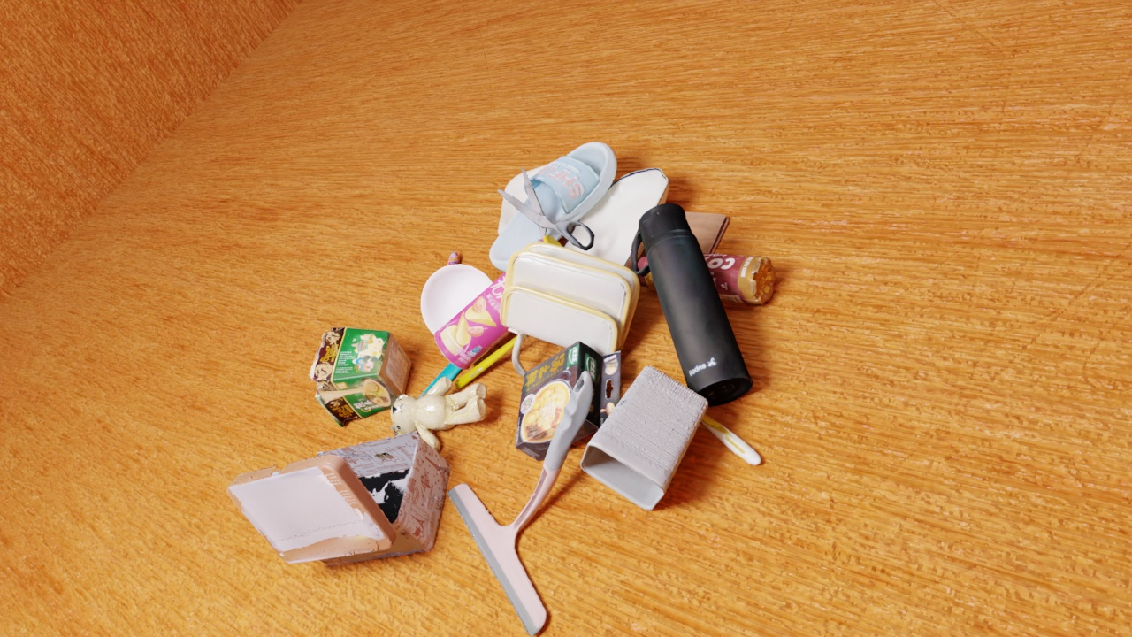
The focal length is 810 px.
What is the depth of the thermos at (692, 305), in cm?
93.7
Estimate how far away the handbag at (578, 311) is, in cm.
102.0
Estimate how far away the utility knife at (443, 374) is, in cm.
114.7
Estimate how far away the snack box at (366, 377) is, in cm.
117.9
